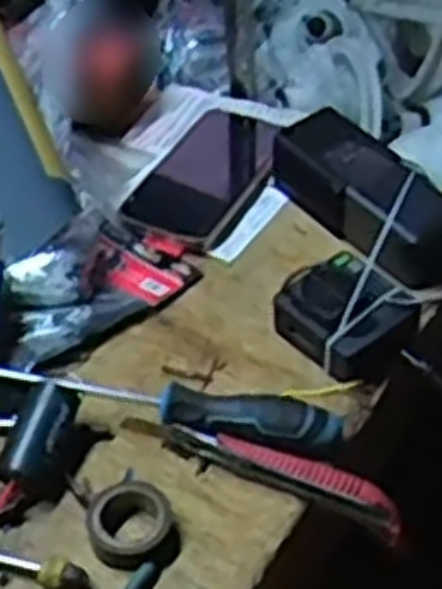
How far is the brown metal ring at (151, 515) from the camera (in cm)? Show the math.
Edge pixels: (84, 523), (177, 523)
True span across the line of sight ≈ 5.5 cm
Apparent span = 177 − 84 = 93 px
Focal length ≈ 1110 px
Distance from the camera = focal length × true span ÷ apparent span = 1110 × 5.5 ÷ 93 = 65.6 cm
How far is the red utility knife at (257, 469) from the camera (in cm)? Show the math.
Edge pixels: (128, 419), (400, 537)
True span across the line of sight ≈ 18.3 cm
Apparent span = √((400 − 128)² + (537 − 419)²) = 296 px
Distance from the camera = focal length × true span ÷ apparent span = 1110 × 18.3 ÷ 296 = 68.6 cm
